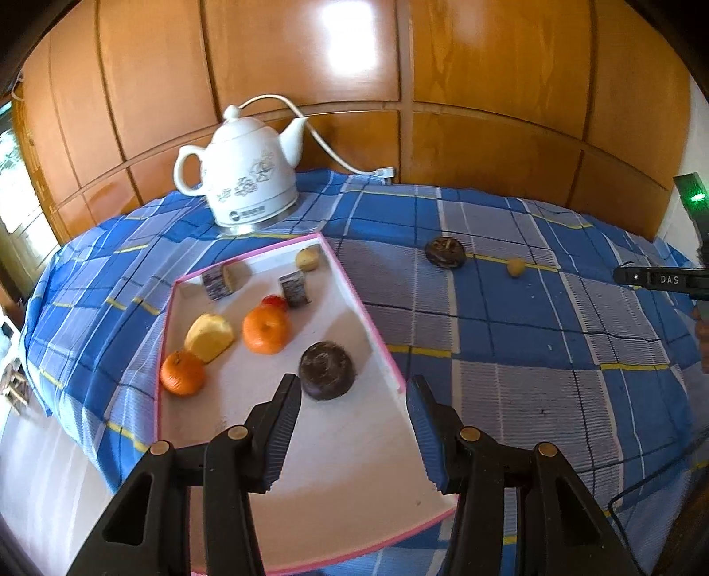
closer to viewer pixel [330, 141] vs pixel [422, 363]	pixel [422, 363]
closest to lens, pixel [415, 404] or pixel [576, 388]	pixel [415, 404]
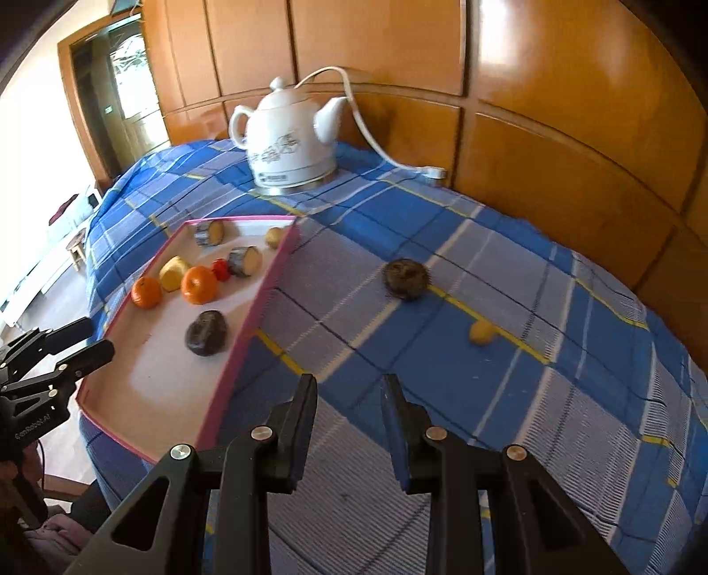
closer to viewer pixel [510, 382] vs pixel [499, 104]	pixel [510, 382]
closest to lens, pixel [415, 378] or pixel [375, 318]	pixel [415, 378]
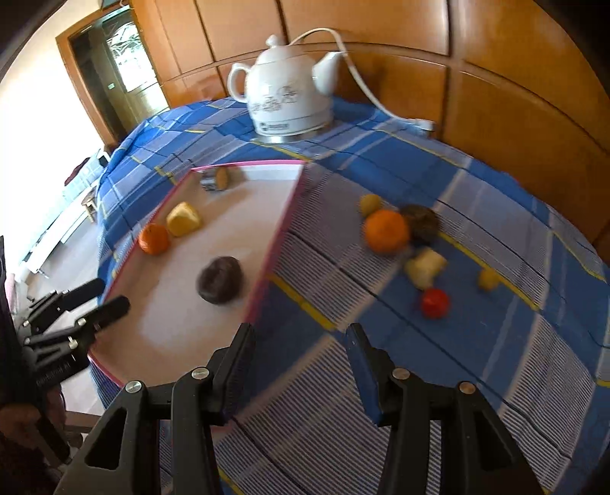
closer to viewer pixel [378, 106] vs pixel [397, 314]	pixel [397, 314]
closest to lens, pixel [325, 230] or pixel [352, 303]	pixel [352, 303]
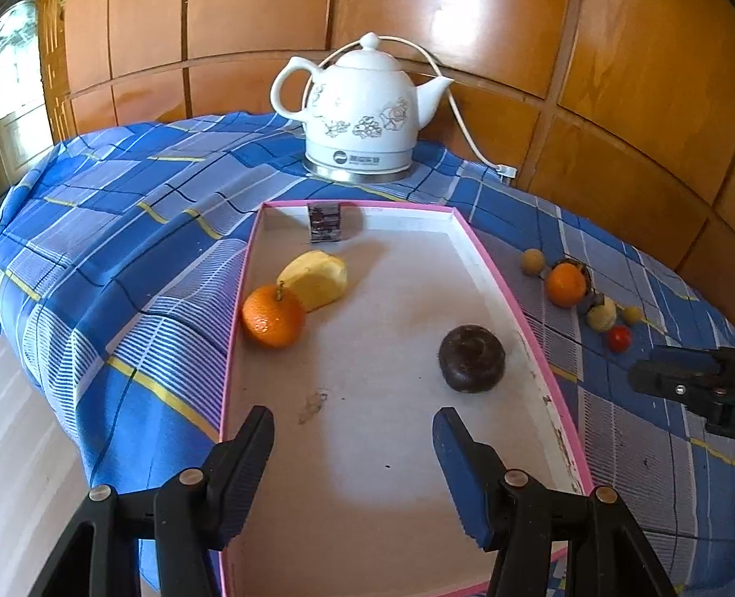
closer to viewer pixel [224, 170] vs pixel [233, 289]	pixel [233, 289]
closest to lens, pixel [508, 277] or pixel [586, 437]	pixel [586, 437]
